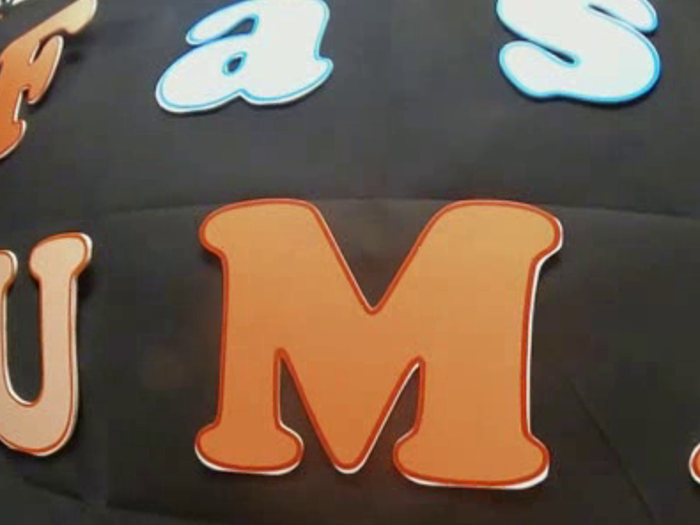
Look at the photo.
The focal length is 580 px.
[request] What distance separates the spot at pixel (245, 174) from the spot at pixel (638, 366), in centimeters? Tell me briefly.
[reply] From the spot at pixel (245, 174) to the spot at pixel (638, 366) it is 44.6 centimetres.
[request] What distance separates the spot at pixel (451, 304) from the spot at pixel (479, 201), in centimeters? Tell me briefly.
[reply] From the spot at pixel (451, 304) to the spot at pixel (479, 201) it is 11.5 centimetres.
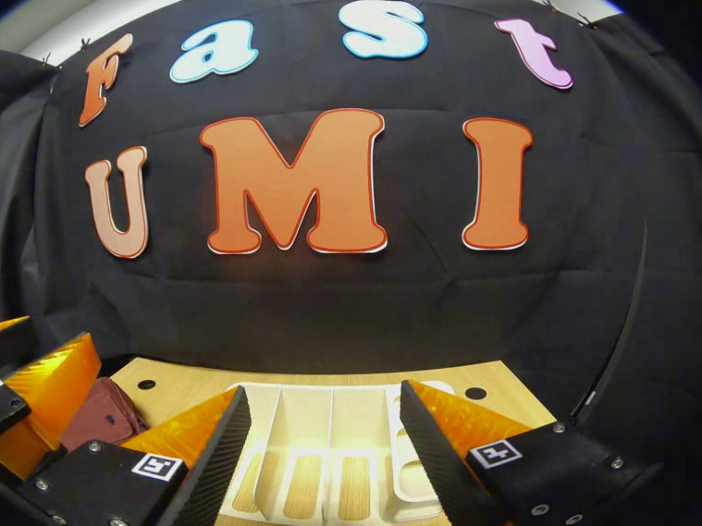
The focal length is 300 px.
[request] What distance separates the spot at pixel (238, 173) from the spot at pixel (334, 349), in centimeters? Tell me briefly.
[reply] From the spot at pixel (238, 173) to the spot at pixel (334, 349) it is 48.3 centimetres.
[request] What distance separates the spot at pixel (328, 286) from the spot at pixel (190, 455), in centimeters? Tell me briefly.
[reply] From the spot at pixel (328, 286) to the spot at pixel (190, 455) it is 52.2 centimetres.
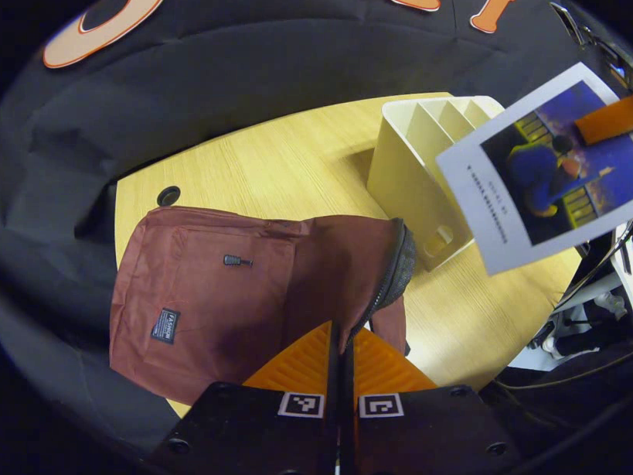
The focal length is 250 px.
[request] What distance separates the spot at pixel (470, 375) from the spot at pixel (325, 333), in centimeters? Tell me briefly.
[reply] From the spot at pixel (470, 375) to the spot at pixel (325, 333) it is 34.9 centimetres.
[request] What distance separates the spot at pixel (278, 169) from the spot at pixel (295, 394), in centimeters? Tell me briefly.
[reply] From the spot at pixel (278, 169) to the spot at pixel (295, 394) it is 43.8 centimetres.
